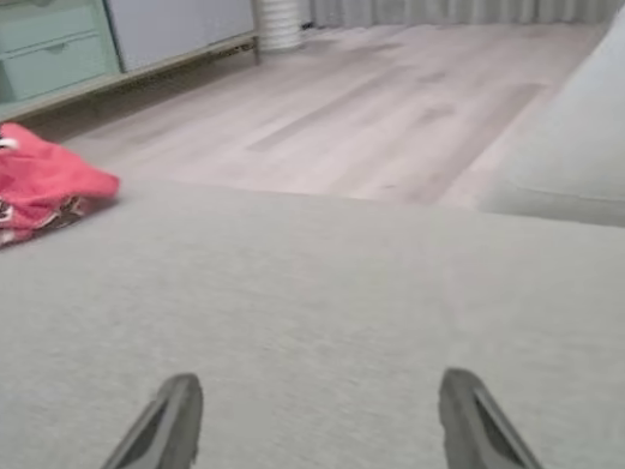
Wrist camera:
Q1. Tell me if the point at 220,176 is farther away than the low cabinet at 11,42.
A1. No

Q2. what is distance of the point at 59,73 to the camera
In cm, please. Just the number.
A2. 223.2

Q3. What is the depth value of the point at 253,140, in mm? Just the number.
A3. 2037

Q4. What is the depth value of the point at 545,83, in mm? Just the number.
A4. 2301

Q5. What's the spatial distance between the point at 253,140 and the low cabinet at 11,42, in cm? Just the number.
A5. 86.7

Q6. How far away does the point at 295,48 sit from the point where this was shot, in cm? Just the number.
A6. 355.4

